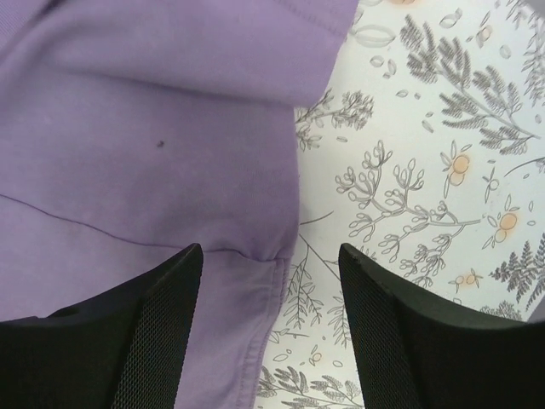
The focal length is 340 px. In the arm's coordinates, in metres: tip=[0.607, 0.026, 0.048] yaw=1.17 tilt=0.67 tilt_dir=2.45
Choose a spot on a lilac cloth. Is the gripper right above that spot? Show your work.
Lilac cloth: pixel (148, 141)
Spot straight below the gripper: (259, 234)
Error right in the image ≈ -0.051 m
Error up in the image ≈ 0.048 m
Image right, in the arm's axes = (cos(yaw), sin(yaw)) = (cos(1.17), sin(1.17)) = (0.390, 0.921)
Image up, in the arm's axes = (-sin(yaw), cos(yaw)) = (-0.921, 0.390)
Move = error right × image right + error up × image up = -0.051 × (0.390, 0.921) + 0.048 × (-0.921, 0.390) = (-0.064, -0.028) m
New position = tip + move = (0.607, 0.026) + (-0.064, -0.028) = (0.543, -0.002) m
Length of the move = √((-0.064)² + (-0.028)²) = 0.070 m
Lined up (within 0.02 m)? 0.070 ≥ 0.02, so no
